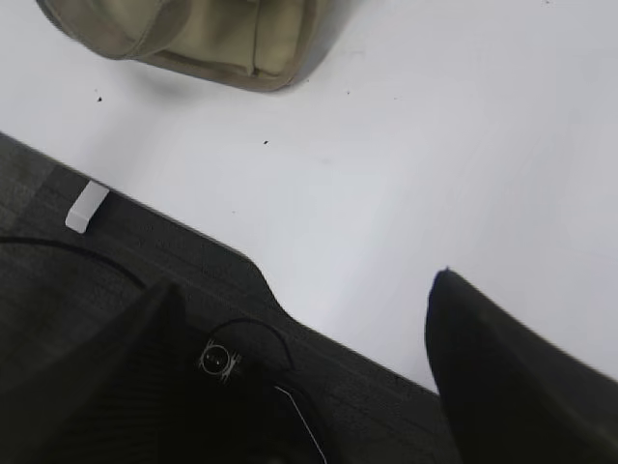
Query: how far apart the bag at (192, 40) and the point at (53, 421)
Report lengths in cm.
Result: 31.2 cm
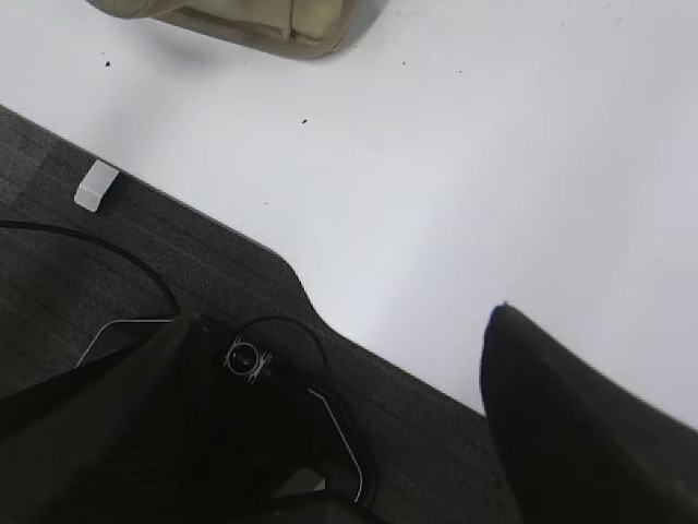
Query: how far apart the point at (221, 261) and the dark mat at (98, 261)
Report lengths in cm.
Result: 27.6 cm
